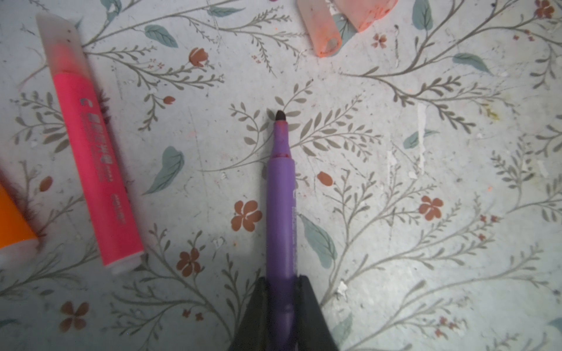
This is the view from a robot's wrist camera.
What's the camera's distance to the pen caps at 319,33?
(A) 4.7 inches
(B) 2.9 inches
(A)
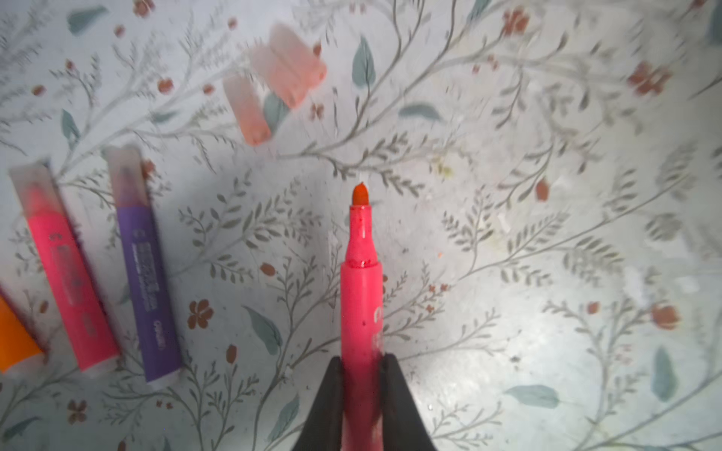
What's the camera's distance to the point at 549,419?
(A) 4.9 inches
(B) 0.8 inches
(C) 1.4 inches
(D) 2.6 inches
(A)
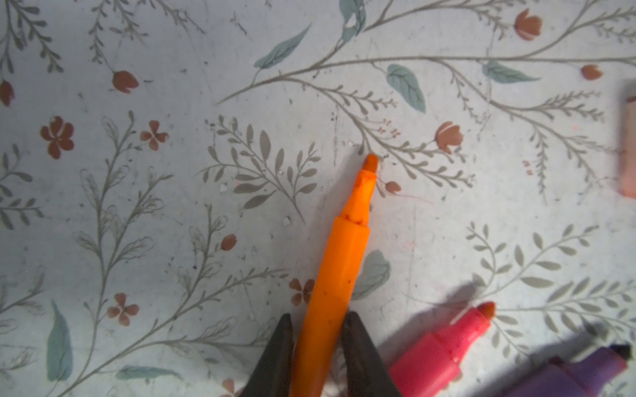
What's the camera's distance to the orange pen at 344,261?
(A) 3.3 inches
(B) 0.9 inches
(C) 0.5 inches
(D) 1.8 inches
(A)
